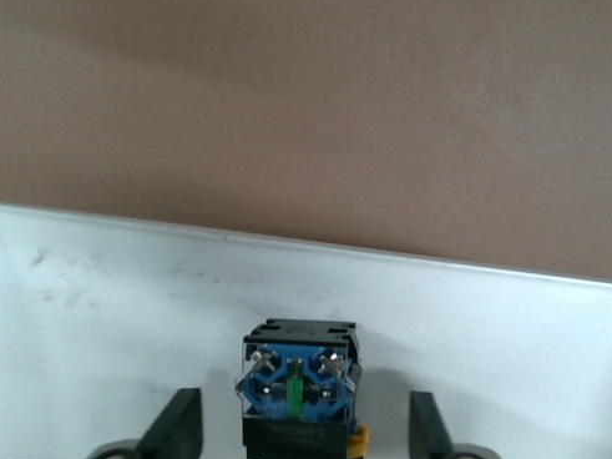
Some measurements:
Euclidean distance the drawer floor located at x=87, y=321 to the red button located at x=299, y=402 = 3.8 in
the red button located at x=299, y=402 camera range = 5.7 in
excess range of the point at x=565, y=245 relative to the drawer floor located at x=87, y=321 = 3.8 in
